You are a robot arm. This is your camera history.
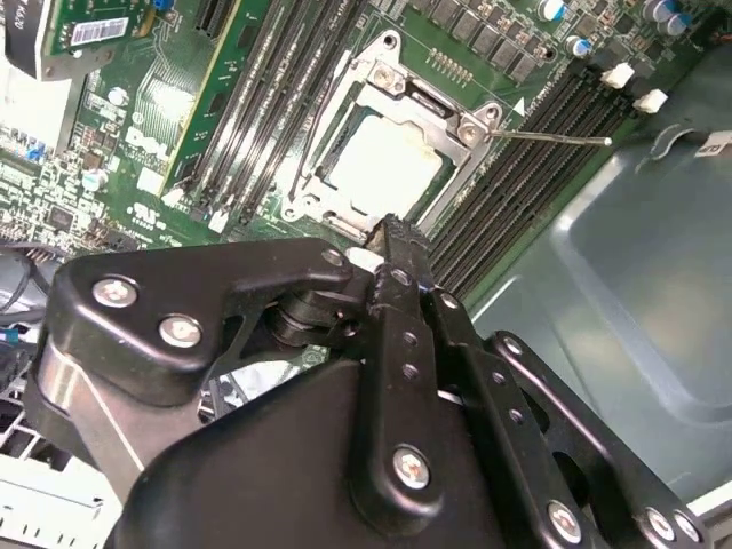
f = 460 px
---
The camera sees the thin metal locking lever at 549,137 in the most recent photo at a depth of 206 millimetres.
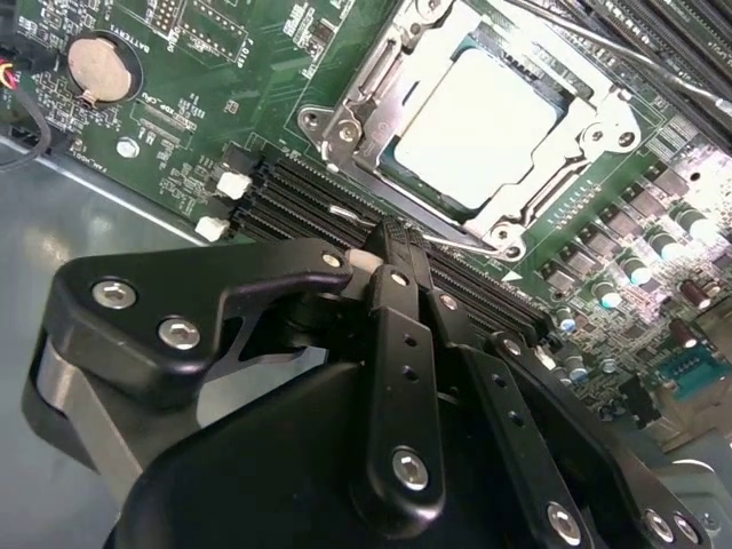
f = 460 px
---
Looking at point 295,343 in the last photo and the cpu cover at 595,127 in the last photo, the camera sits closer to point 295,343 in the last photo.
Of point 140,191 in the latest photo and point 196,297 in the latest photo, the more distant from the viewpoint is point 140,191 in the latest photo.
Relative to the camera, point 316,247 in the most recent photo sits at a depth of 112 millimetres.
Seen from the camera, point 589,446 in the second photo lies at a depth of 92 millimetres.
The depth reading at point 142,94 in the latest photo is 155 millimetres.
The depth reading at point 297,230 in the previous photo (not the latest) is 241 millimetres.
